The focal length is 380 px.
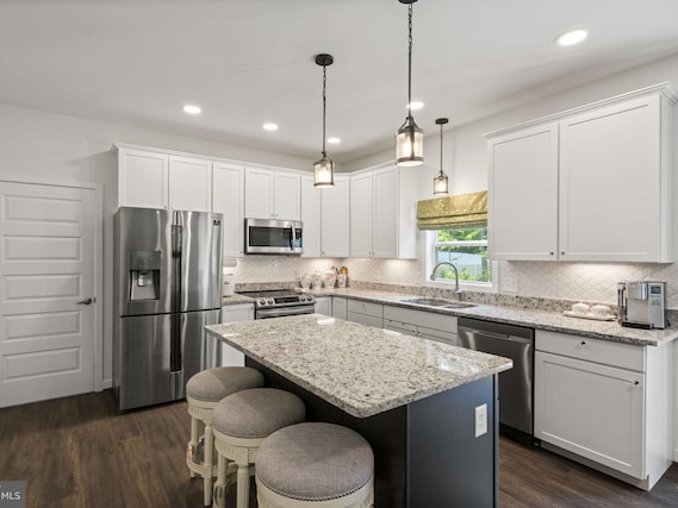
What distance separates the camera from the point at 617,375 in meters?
2.38

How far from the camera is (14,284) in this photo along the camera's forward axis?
3421 millimetres

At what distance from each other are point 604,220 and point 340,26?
2180mm

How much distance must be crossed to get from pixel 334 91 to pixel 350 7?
1.07 metres

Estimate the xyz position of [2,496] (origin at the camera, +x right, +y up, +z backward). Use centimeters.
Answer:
(-195, -141, -214)

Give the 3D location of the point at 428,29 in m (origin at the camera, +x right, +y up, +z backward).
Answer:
(0.53, 1.34, -2.29)

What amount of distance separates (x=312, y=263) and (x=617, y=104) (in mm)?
3716

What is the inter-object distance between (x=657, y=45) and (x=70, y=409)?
5326 millimetres

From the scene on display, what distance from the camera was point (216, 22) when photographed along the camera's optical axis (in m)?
2.19

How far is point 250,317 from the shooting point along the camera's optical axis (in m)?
4.12

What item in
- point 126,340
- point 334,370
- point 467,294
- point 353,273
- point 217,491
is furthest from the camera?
point 353,273

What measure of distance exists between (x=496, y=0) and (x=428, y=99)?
1.29 metres

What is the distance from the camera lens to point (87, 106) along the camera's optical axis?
3.41m

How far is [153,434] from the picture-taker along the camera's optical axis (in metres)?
2.94

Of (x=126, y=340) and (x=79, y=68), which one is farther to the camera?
(x=126, y=340)

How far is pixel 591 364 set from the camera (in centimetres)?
249

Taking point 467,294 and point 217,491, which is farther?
point 467,294

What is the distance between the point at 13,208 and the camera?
3.41 m

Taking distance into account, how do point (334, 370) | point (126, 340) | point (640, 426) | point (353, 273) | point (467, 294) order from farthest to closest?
point (353, 273) → point (467, 294) → point (126, 340) → point (640, 426) → point (334, 370)

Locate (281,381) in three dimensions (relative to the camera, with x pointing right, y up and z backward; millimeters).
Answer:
(-346, -766, -2277)

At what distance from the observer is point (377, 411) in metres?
1.20

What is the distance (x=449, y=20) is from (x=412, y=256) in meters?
2.69

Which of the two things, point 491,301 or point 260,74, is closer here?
point 260,74
